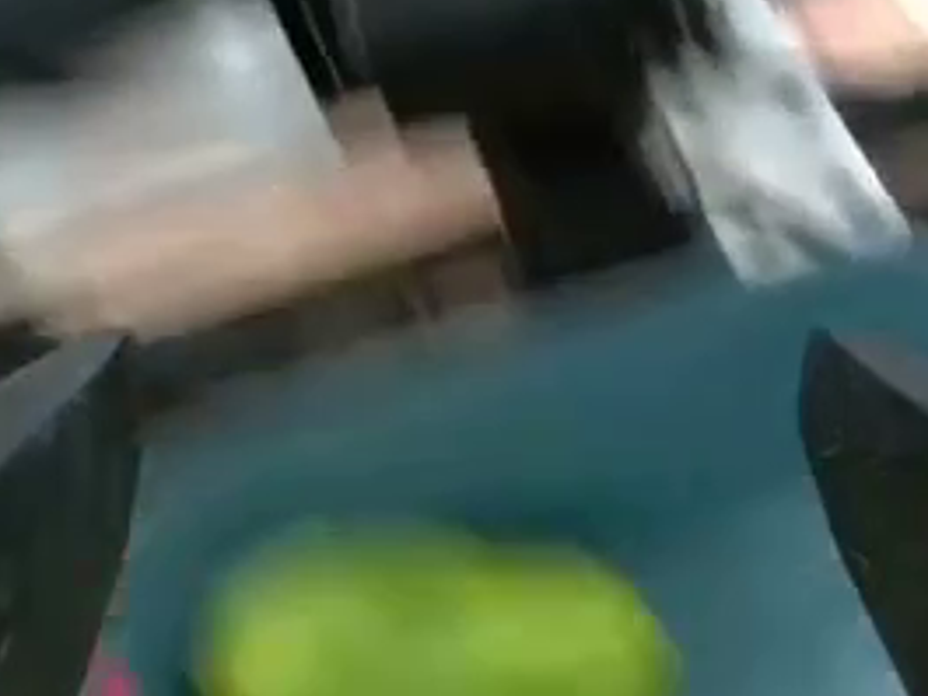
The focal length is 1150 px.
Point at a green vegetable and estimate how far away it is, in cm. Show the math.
Location: (435, 666)
Endpoints: (201, 671), (677, 671)
Size in pixels = 677 - 201 = 476 px
Physical size ≈ 10.2 cm
Depth = focal length · physical size / size in pixels = 1150 · 10.2 / 476 = 24.6 cm
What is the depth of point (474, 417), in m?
0.26
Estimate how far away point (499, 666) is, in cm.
22.8
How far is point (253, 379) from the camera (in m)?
0.40
